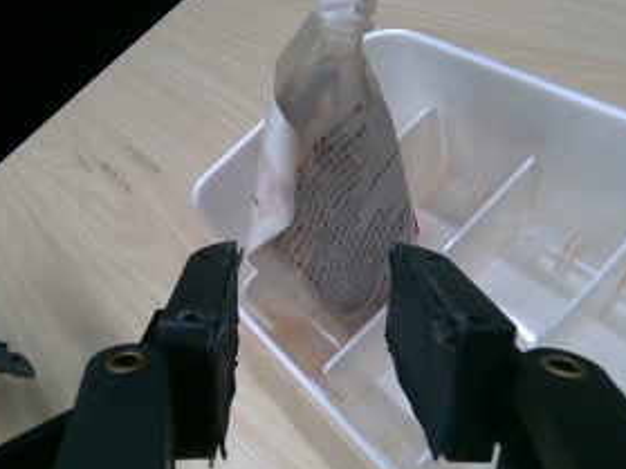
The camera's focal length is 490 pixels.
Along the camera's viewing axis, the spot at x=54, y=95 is 52.0 cm out.
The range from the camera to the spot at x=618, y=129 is 17.9 cm.
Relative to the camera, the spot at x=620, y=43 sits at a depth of 30.6 cm.
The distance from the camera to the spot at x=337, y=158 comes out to 15.9 cm.
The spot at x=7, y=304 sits 33.7 cm from the camera.
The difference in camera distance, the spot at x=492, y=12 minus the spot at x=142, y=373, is 28.5 cm.
